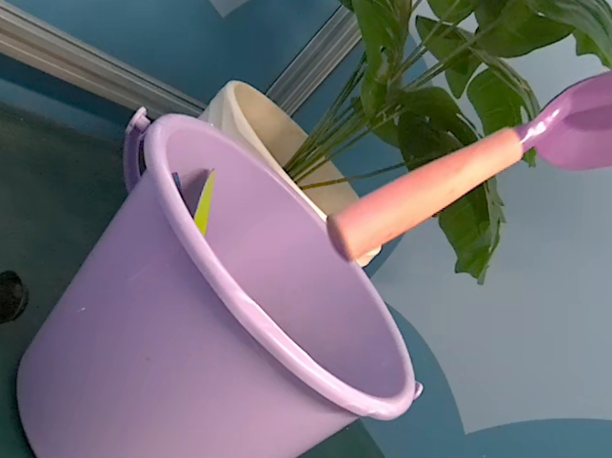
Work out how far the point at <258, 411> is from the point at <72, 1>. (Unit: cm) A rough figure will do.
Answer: Straight line: 45 centimetres.
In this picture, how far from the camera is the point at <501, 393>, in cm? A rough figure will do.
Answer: 76 centimetres.
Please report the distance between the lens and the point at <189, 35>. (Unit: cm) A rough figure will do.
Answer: Maybe 72 centimetres.
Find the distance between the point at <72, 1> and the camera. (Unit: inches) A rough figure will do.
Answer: 24 inches, roughly.
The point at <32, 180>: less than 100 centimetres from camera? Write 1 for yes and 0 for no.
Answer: 1
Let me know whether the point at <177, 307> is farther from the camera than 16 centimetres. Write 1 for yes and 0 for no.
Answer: 1
